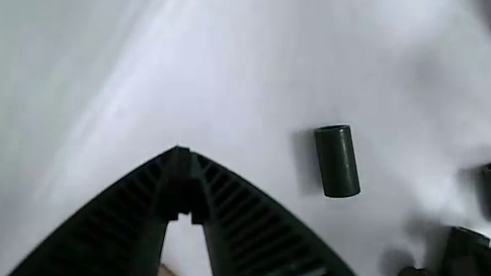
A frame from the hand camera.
**Question:** What is the real-world size of the sleeve at its longest?
[a] 63 millimetres
[b] 36 millimetres
[c] 109 millimetres
**Answer:** [b]

**Question:** For a two-finger grasp, how wide is the sleeve in mm?
**Answer:** 17 millimetres

